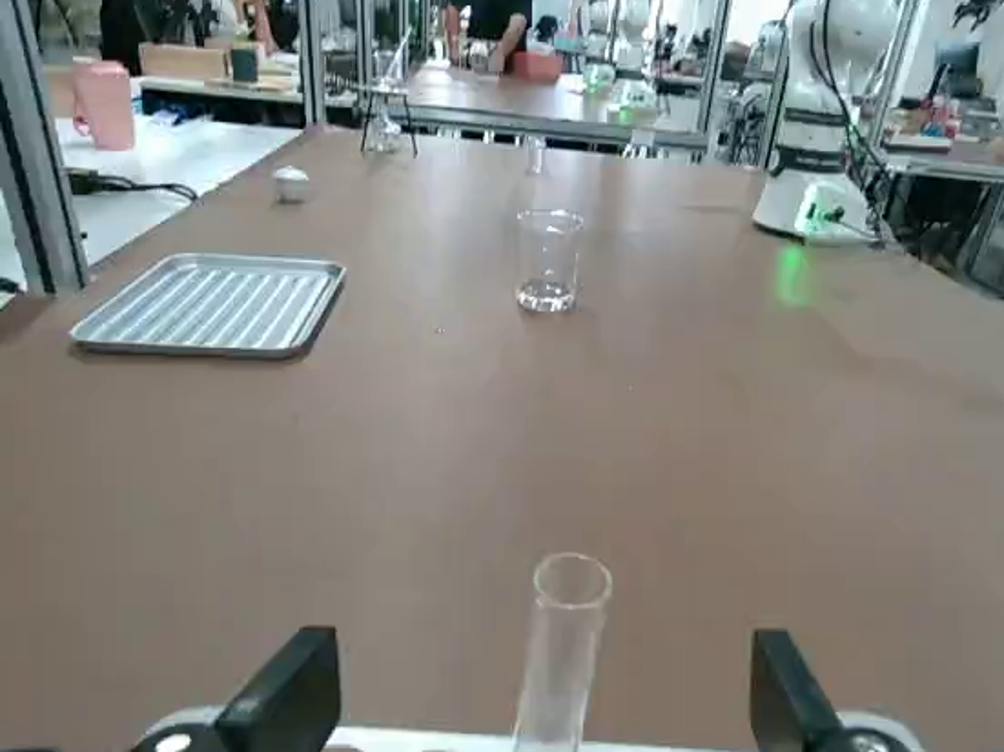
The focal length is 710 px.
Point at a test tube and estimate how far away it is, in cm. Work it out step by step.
Position in the image: (573, 581)
Edges: (523, 685), (586, 693)
Apparent span = sqrt((586 - 523)**2 + (693 - 685)**2) = 64 px
Actual span ~ 1.6 cm
Distance = focal length * actual span / apparent span = 710 * 1.6 / 64 = 17.8 cm
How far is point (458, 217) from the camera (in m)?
1.124
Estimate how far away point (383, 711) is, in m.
0.331
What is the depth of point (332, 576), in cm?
40.5
